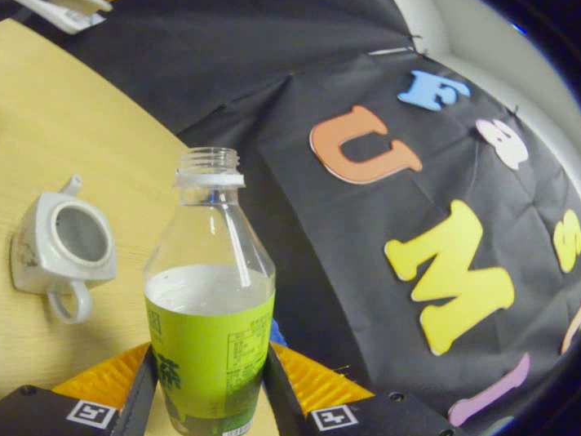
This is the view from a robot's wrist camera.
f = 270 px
Q1. At what distance from the camera does pixel x=414, y=160 appear?
A) 0.23 metres B) 0.41 metres C) 0.75 metres
A1. C) 0.75 metres

Q2. In this picture, how far from the camera is pixel x=172, y=411?
A) 0.07 metres B) 0.10 metres
A2. B) 0.10 metres

Q3. How long would a straight line from pixel x=318, y=95 to pixel x=313, y=301 be?
A) 0.85 metres B) 1.47 metres
A3. A) 0.85 metres

Q4. what depth is pixel x=303, y=397 at
A) 0.08 metres B) 0.02 metres C) 0.04 metres D) 0.16 metres
A4. A) 0.08 metres

Q5. distance camera pixel x=353, y=373
A) 0.26 metres B) 0.51 metres
A5. B) 0.51 metres

Q6. What is the depth value of pixel x=403, y=334?
A) 0.77 metres B) 0.53 metres
A6. B) 0.53 metres

Q7. Is pixel x=318, y=95 or pixel x=313, y=301 the nearer one?
A) pixel x=318, y=95 B) pixel x=313, y=301
A7. B) pixel x=313, y=301

Q8. How far is pixel x=353, y=373 located from pixel x=403, y=334?
A) 0.07 metres B) 0.15 metres
A8. B) 0.15 metres

